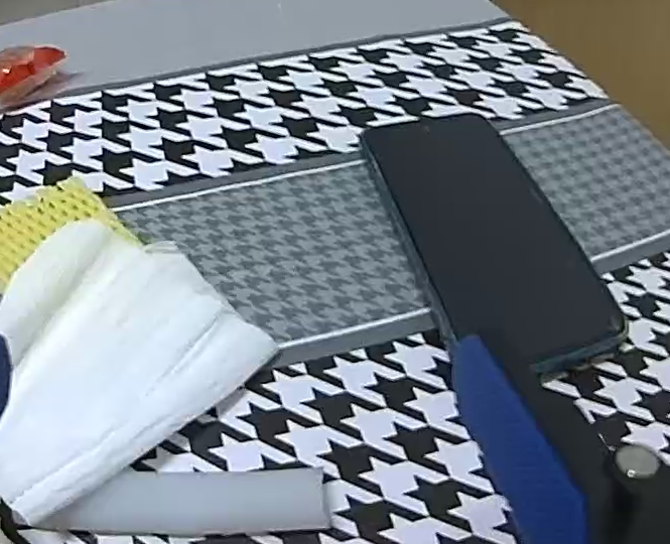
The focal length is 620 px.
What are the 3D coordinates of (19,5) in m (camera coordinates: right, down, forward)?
(-1.403, -1.175, 2.323)

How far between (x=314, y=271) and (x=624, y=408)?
14.6 cm

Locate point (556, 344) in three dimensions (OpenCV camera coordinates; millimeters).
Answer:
(86, 30, 230)

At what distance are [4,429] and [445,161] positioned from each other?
9.23 inches

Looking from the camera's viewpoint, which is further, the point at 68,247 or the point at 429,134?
the point at 429,134

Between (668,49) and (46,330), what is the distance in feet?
3.165

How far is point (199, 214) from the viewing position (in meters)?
0.301

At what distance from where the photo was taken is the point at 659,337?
0.245 meters

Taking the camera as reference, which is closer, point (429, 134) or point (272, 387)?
point (272, 387)

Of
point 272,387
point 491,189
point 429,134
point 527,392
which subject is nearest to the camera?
point 527,392

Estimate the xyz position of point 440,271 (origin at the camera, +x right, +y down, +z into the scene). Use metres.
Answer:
(0.044, 0.001, 0.257)

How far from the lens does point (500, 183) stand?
0.293 m

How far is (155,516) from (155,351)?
0.066m

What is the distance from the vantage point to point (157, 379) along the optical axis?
0.721 feet

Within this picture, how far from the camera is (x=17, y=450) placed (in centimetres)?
19.3

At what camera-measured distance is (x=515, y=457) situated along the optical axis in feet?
0.314

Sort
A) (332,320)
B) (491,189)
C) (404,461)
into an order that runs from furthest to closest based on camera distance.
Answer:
(491,189)
(332,320)
(404,461)

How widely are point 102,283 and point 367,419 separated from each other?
0.386 feet

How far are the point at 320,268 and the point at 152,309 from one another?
78mm

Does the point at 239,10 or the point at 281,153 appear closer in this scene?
the point at 281,153

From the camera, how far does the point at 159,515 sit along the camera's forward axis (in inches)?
7.43

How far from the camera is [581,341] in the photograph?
230mm

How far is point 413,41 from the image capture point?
1.377 feet
